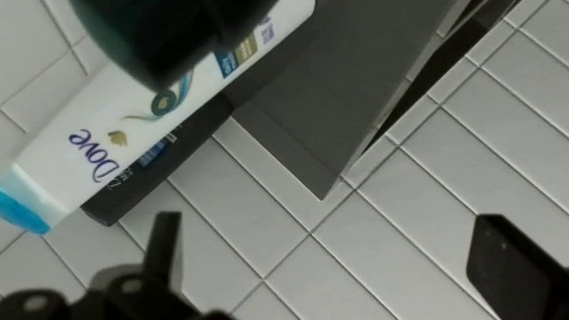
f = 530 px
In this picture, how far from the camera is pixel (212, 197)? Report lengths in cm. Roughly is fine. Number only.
63

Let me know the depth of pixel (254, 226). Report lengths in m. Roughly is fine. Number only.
0.62

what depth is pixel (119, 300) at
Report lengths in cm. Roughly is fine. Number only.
10

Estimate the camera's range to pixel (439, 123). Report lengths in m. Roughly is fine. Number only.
0.69

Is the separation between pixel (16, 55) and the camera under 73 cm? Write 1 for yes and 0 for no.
1

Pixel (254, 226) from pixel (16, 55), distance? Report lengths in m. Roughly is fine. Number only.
0.33

